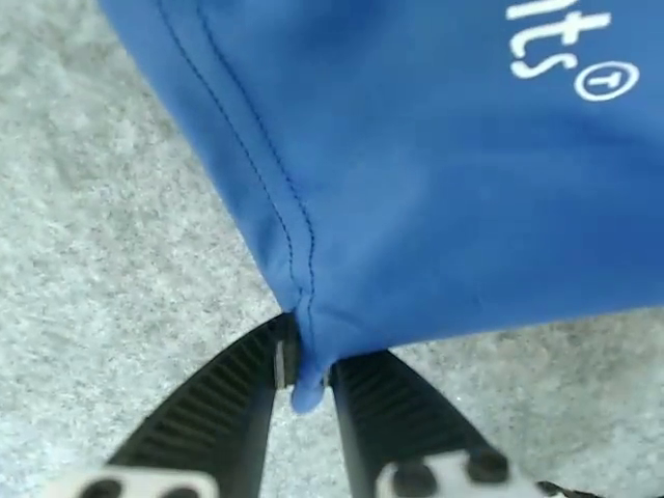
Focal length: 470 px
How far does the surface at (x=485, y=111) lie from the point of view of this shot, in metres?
Around 0.124 m.

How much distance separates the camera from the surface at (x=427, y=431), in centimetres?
Around 8.7 cm.

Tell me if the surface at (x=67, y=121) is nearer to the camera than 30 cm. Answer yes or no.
Yes.

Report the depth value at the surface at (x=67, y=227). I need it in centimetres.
Around 13.8 cm.

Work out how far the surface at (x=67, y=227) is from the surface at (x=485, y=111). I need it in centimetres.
Around 12.2 cm.

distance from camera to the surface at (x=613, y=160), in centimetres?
Around 13.3 cm.

